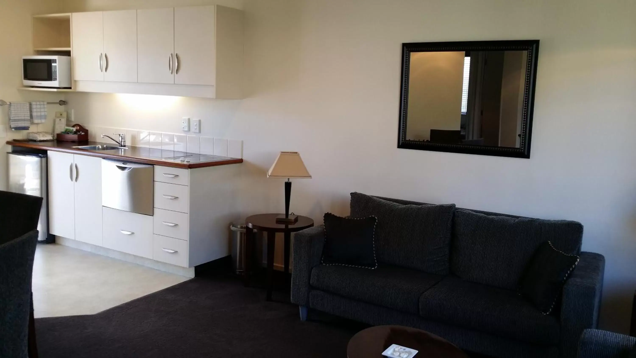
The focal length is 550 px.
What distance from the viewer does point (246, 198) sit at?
472 cm

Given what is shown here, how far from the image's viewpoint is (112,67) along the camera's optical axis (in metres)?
4.91

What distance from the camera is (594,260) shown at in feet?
10.1

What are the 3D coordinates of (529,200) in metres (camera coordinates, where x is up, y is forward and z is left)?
(-0.14, 3.51, -1.34)

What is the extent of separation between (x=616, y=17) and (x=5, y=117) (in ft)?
17.1

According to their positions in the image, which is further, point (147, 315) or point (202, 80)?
point (202, 80)

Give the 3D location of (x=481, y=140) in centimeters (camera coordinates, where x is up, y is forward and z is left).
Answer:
(25, 360, -107)

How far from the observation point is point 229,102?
471 cm

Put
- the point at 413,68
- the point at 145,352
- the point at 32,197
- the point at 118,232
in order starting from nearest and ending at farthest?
1. the point at 32,197
2. the point at 145,352
3. the point at 413,68
4. the point at 118,232

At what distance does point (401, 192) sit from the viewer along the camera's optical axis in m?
3.97

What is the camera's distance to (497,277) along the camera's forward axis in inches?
127

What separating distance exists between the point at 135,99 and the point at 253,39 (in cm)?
144

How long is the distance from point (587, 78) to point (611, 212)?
81 cm

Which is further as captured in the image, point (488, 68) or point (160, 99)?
point (160, 99)

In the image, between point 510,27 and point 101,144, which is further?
point 101,144

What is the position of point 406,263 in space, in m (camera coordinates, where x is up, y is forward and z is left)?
(-0.54, 3.52, -0.56)

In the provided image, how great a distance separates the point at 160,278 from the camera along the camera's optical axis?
4.36m

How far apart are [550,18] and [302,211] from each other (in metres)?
2.28

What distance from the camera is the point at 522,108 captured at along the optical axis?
11.3 feet

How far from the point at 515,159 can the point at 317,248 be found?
1388 mm

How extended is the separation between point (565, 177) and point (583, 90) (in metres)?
0.53

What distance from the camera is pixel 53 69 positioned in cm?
525

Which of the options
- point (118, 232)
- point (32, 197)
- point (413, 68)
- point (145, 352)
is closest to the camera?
point (32, 197)
